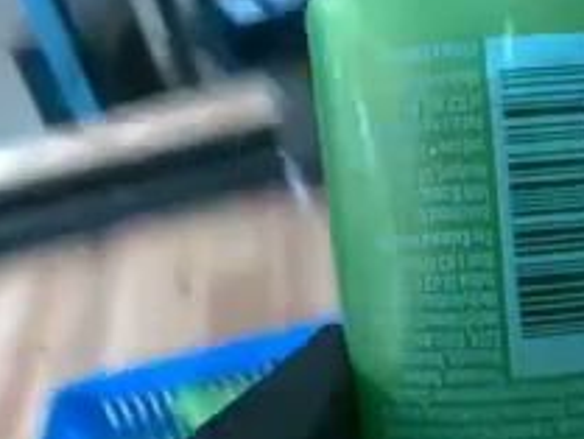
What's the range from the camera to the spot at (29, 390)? 53.5 centimeters
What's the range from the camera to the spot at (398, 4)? 8.2 centimeters
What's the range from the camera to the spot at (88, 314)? 58.2 centimeters
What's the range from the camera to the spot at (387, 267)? 8.5 centimeters
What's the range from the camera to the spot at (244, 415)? 8.1 centimeters
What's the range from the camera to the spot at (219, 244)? 61.1 centimeters
